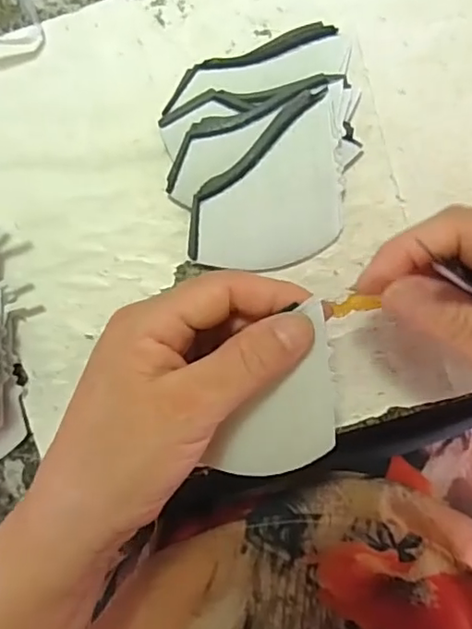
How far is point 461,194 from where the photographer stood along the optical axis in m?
0.29

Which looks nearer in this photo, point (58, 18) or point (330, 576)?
point (58, 18)

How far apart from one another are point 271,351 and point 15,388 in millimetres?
148

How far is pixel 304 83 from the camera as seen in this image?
0.28 meters

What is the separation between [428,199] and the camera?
29.5cm

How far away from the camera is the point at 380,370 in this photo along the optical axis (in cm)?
30.3

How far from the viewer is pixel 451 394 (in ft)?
0.98

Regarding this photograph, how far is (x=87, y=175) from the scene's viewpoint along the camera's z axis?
0.29 m

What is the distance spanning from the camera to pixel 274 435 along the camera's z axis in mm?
254

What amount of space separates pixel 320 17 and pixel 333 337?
0.17 metres

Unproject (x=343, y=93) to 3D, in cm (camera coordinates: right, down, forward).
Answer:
(5.3, -11.0, 27.8)

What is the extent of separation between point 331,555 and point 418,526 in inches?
3.20

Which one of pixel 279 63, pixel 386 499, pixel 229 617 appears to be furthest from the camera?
pixel 386 499

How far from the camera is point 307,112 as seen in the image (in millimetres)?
272

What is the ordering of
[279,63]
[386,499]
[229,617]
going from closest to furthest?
[279,63] → [229,617] → [386,499]

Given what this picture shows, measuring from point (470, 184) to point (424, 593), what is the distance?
0.24m

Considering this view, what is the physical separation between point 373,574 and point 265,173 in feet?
0.81

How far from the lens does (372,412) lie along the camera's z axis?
0.30 meters

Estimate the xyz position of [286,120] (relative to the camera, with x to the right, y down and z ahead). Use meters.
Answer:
(0.025, -0.095, 0.275)

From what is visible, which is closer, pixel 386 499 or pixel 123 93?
pixel 123 93

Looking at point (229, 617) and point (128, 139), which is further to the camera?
point (229, 617)

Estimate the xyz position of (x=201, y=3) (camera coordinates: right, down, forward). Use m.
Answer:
(-0.018, -0.163, 0.289)

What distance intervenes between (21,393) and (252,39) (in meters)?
0.22
